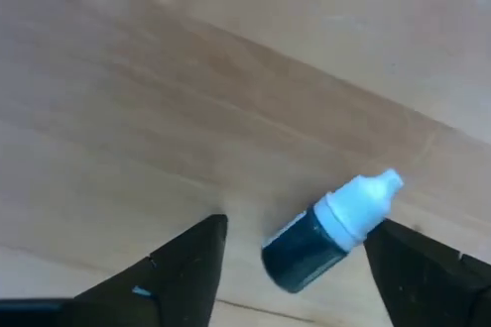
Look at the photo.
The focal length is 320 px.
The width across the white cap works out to 1.6 cm.
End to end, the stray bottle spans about 5.2 cm.
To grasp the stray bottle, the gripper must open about 1.8 cm.
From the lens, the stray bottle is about 9.7 cm away.
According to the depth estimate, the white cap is 9.6 cm from the camera.
